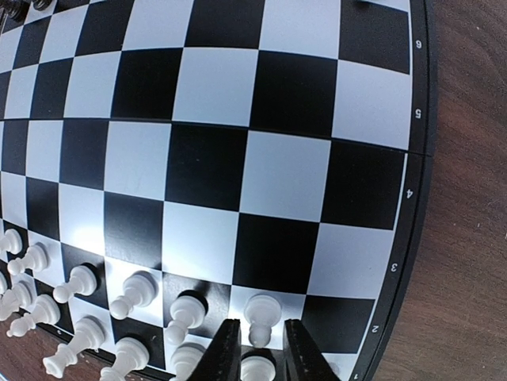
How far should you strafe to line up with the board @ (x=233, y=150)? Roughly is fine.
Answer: left 1 cm
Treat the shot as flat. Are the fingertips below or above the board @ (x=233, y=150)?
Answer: below
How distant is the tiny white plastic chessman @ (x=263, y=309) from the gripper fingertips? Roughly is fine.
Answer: 1 cm
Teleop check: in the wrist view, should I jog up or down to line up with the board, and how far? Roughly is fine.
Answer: up 6 cm
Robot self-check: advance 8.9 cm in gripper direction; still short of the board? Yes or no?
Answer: no
